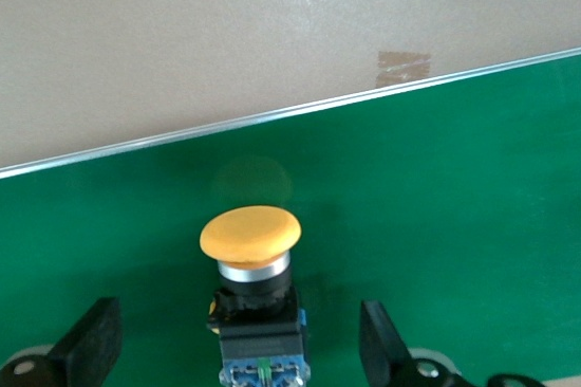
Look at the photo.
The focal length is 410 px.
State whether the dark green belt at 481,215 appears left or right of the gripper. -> right
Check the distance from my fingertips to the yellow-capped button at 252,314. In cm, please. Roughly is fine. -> 1 cm
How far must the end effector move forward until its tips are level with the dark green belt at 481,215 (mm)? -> 12 mm
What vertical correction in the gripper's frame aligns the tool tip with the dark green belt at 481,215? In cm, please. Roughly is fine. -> up 4 cm
